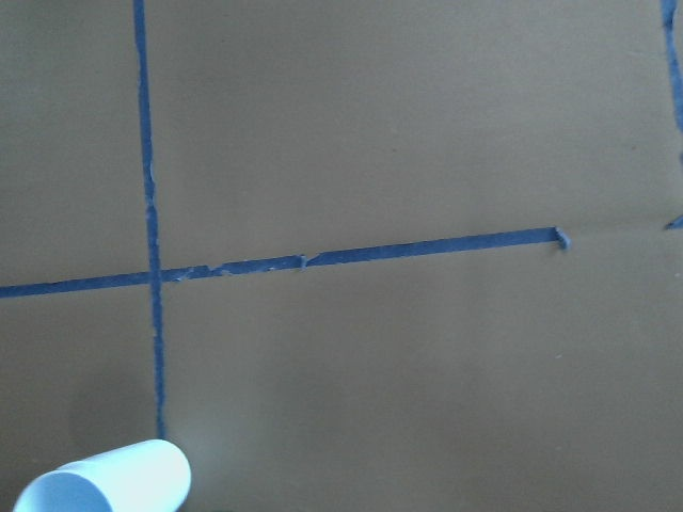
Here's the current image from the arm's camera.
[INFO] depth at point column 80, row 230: 41.7 centimeters
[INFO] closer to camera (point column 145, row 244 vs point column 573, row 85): point column 573, row 85
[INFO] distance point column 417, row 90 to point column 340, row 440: 26.6 centimeters
